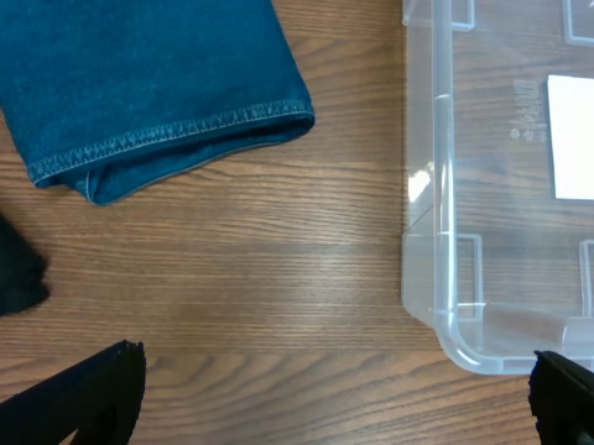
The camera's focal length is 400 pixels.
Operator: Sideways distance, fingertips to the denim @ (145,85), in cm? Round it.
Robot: 14 cm to the left
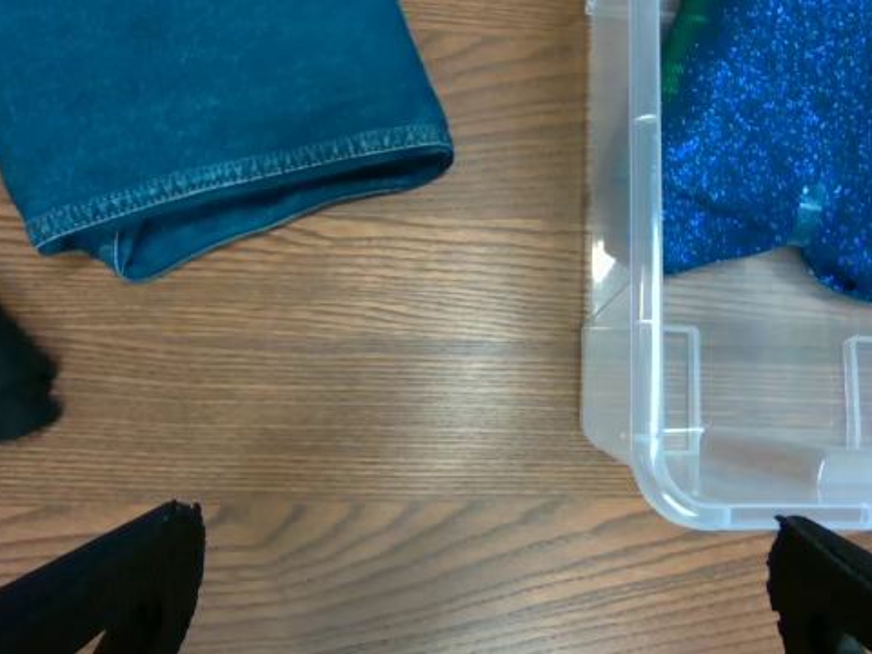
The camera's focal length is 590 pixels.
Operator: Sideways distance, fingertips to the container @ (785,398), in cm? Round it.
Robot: 19 cm to the right
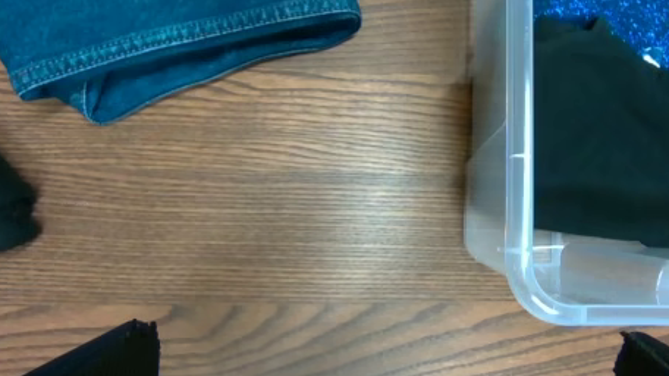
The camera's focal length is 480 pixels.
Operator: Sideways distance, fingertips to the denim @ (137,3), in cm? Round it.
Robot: 15 cm to the left
